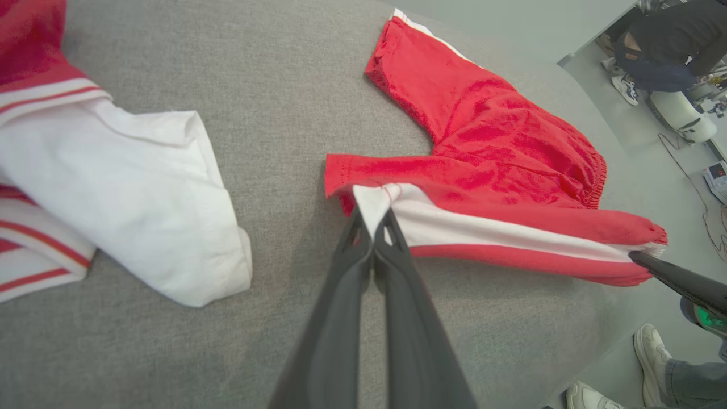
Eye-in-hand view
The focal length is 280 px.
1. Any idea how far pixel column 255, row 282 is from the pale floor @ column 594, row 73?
2692 millimeters
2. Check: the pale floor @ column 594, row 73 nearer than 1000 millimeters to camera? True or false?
false
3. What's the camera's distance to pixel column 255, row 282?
156 millimeters
